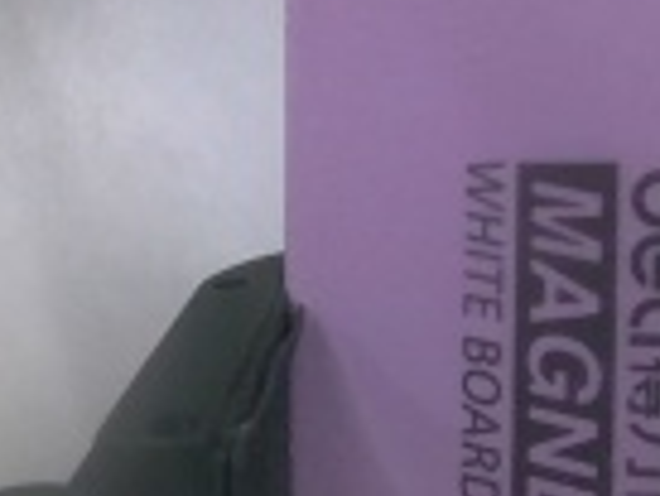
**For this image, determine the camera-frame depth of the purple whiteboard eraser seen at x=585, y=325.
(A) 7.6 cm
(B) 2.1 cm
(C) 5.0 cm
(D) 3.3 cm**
(A)

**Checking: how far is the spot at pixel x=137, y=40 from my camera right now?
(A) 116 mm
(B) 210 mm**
(B)

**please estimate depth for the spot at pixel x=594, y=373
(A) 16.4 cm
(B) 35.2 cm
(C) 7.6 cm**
(C)

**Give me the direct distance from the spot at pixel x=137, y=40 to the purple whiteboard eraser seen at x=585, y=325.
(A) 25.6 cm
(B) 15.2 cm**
(B)

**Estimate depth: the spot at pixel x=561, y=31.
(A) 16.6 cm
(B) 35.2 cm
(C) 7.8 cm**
(C)

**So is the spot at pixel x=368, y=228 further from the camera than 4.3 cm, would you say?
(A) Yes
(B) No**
(A)

